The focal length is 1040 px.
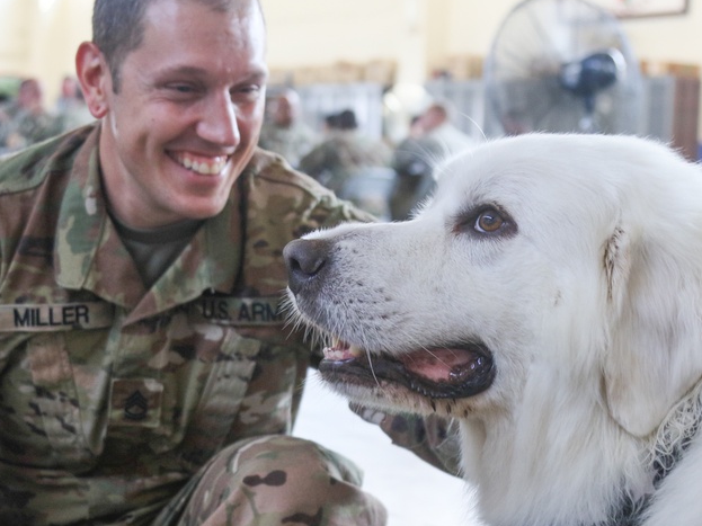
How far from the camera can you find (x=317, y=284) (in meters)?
1.64

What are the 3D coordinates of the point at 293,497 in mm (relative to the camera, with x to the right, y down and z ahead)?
(-97, 394, 1749)

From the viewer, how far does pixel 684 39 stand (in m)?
12.3

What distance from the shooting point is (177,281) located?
1.98m

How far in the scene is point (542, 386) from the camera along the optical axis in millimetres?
1514

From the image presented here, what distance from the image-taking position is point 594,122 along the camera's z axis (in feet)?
21.6

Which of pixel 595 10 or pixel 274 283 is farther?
pixel 595 10

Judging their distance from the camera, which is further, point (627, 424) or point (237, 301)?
point (237, 301)

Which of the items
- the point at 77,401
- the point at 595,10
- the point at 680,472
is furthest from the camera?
the point at 595,10

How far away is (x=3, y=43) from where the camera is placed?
2290cm

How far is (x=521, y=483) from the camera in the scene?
158cm

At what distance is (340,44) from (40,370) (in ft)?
51.0

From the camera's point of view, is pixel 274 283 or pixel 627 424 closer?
pixel 627 424

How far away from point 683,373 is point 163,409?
3.34 ft

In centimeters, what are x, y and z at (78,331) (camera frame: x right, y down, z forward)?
(-51, 13, 198)

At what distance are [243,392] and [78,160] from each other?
1.84 feet

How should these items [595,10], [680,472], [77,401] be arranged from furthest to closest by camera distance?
[595,10], [77,401], [680,472]

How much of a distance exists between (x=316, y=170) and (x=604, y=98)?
370 centimetres

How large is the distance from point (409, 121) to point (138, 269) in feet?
42.9

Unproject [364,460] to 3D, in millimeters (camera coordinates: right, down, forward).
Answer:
(51, 744, 3922)

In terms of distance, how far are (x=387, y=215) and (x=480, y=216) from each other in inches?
306

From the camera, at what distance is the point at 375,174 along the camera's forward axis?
9.30 m

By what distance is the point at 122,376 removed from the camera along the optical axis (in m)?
1.96
